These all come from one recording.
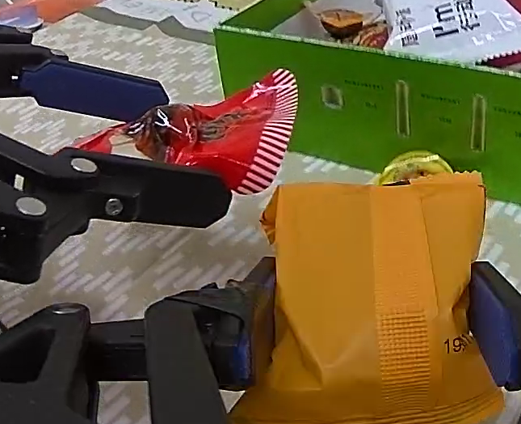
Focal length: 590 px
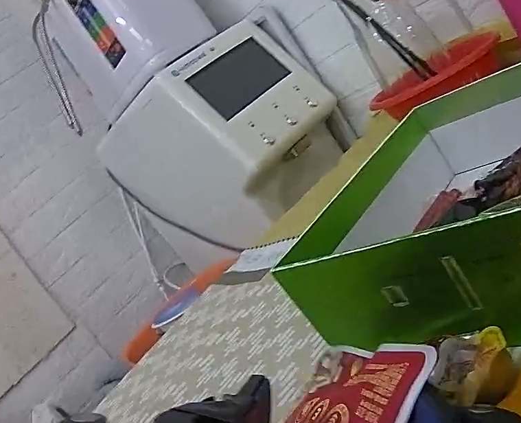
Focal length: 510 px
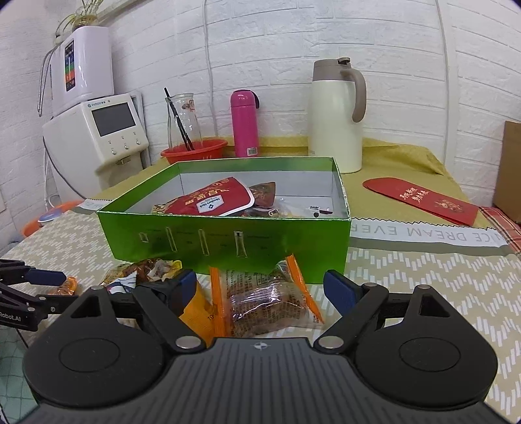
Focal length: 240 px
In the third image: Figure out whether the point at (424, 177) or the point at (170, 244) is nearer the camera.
The nearer one is the point at (170, 244).
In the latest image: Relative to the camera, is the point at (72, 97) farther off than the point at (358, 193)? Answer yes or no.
Yes
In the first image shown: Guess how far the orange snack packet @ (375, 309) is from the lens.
Looks like 12.2 centimetres.
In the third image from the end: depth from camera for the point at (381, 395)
I'd say 11.5 centimetres.
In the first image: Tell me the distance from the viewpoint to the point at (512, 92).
About 23.0 centimetres.
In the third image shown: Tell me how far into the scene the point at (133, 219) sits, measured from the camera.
I'd estimate 23.1 centimetres.
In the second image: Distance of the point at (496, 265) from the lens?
The camera is 18.0 centimetres from the point at (496, 265).
